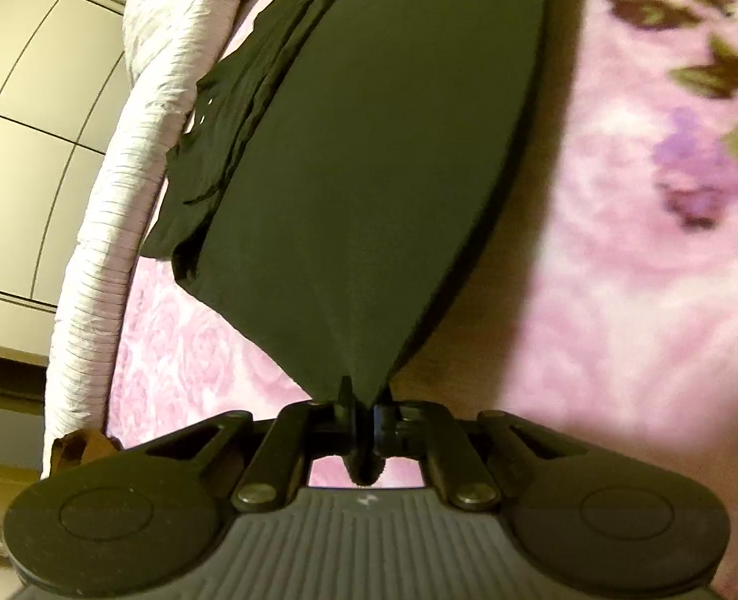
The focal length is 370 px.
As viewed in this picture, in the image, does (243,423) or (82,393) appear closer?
(243,423)

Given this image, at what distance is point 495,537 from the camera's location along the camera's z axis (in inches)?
1.96

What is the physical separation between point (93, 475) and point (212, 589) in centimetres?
4.1

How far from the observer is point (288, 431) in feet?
0.29

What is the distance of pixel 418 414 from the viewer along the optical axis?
0.10m

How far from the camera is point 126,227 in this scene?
0.56m

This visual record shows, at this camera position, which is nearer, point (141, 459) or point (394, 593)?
point (394, 593)

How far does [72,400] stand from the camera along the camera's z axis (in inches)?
21.05

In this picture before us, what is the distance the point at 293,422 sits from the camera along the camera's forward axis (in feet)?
0.31

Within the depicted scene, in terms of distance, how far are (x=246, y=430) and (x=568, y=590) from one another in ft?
0.27

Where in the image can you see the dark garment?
(374, 177)

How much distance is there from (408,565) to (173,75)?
30.59 inches

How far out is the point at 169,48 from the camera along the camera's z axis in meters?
0.54

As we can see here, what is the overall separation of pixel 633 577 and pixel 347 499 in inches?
2.07

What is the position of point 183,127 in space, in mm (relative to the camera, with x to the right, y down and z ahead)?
(-347, -324, 581)

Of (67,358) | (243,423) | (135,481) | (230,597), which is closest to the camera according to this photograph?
(230,597)

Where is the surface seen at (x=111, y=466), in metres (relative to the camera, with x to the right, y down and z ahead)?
(-0.057, 0.036, 0.061)

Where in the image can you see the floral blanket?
[649, 287]

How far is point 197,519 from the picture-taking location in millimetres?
52
